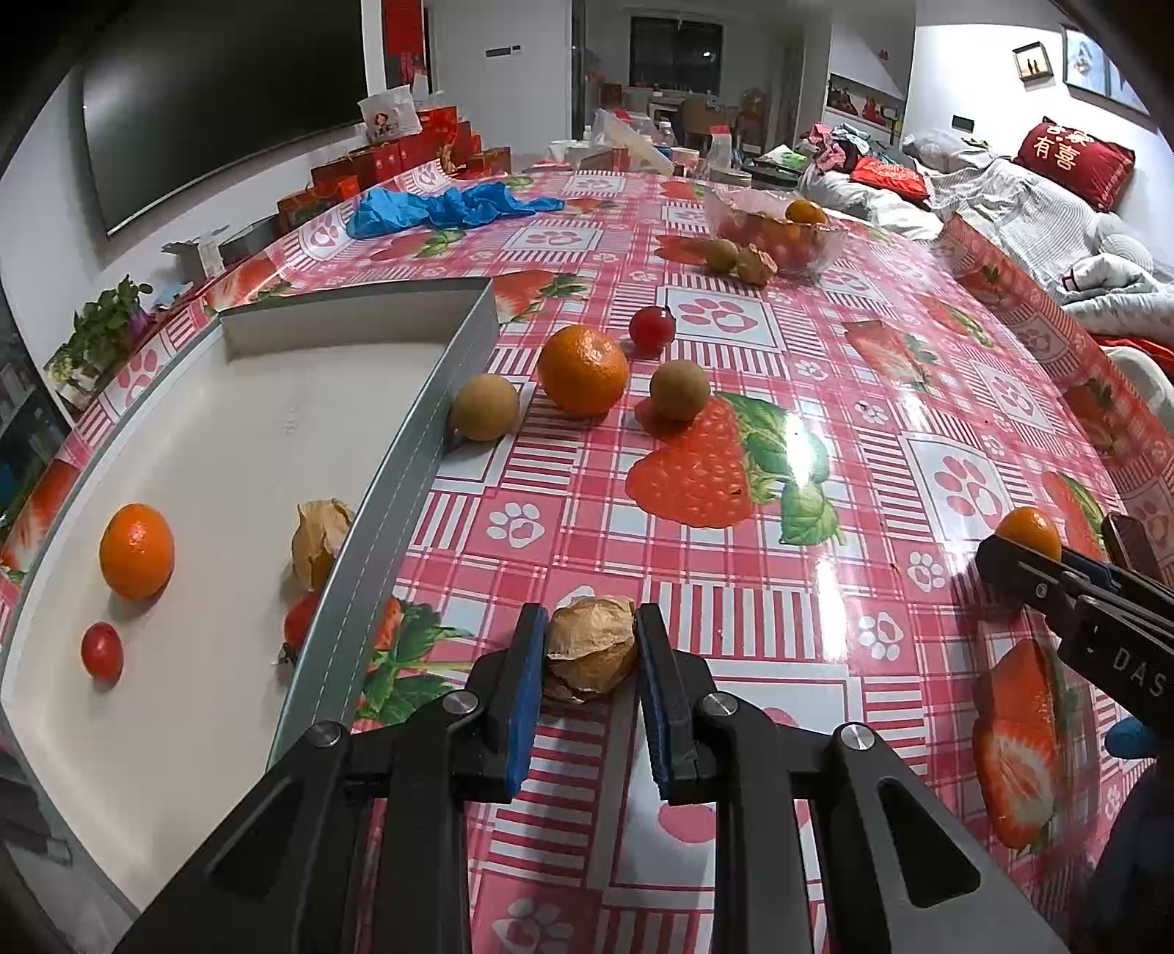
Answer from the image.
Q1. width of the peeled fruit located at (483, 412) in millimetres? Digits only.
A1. 27

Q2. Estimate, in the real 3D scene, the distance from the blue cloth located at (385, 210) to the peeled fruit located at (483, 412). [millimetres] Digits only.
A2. 388

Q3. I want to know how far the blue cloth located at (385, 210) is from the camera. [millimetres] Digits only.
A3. 371

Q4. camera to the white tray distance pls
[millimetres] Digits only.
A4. 193

